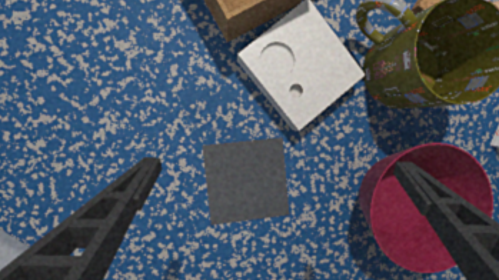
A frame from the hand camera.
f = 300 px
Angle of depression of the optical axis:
85°
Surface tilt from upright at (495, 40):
0°
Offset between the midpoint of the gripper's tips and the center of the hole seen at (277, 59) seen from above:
77 mm
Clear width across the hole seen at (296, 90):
13 mm
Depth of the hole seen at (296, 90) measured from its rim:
9 mm
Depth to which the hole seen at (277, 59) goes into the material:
5 mm
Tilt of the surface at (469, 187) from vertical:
16°
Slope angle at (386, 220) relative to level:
0°
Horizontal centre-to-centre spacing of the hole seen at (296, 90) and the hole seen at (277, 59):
31 mm
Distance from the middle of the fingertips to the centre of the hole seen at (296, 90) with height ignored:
62 mm
